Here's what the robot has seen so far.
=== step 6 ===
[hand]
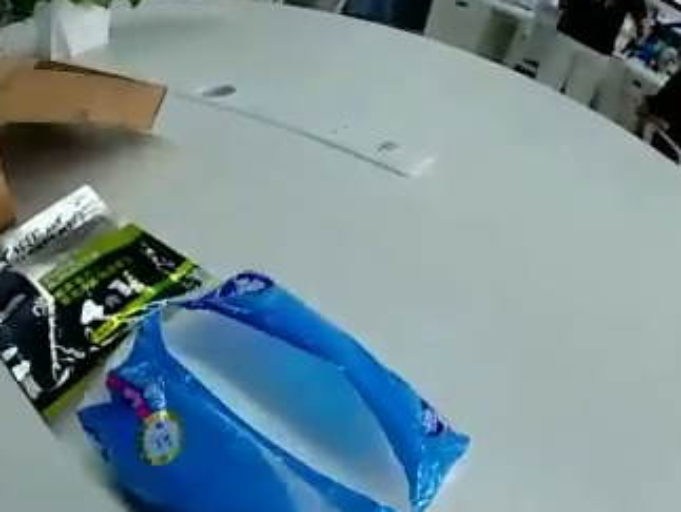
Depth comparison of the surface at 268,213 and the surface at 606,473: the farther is the surface at 268,213.
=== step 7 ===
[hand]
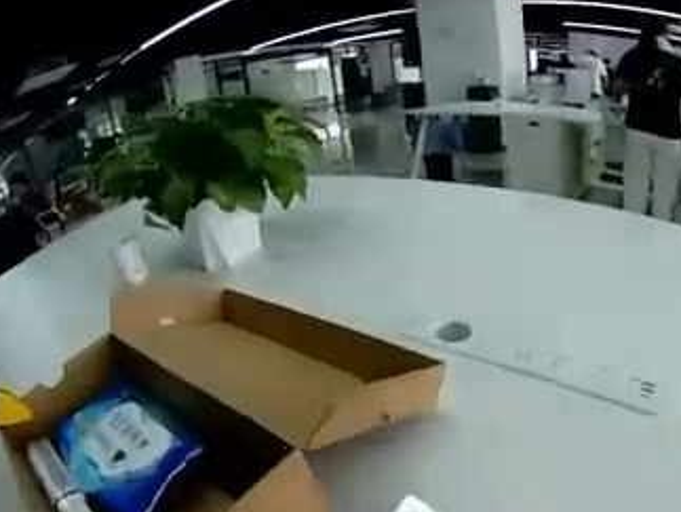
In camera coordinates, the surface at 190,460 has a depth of 0.309 metres.
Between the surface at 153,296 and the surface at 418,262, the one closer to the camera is the surface at 153,296.
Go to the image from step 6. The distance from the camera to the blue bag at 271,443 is 0.126 metres.
